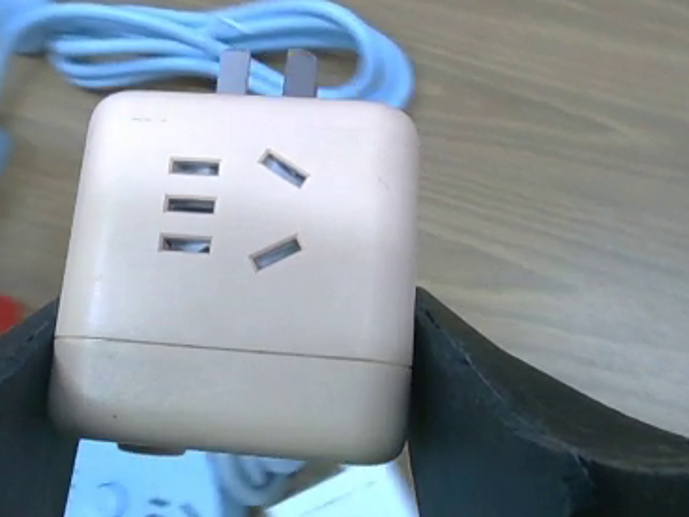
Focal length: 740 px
<question>Say the depth of the point at (364, 461).
A) 8.3 cm
B) 11.7 cm</question>
<answer>B</answer>
<question>Based on this photo, what's the distance between the point at (454, 467) and the point at (279, 413)?
A) 2.7 cm
B) 0.8 cm
C) 0.4 cm
D) 1.4 cm</question>
<answer>A</answer>
<question>distance camera the point at (366, 420)
A) 5.6 cm
B) 1.4 cm
C) 11.4 cm
D) 2.8 cm</question>
<answer>C</answer>
<question>Find the depth of the point at (279, 413).
A) 22.9 cm
B) 11.4 cm
C) 46.3 cm
D) 5.6 cm</question>
<answer>B</answer>
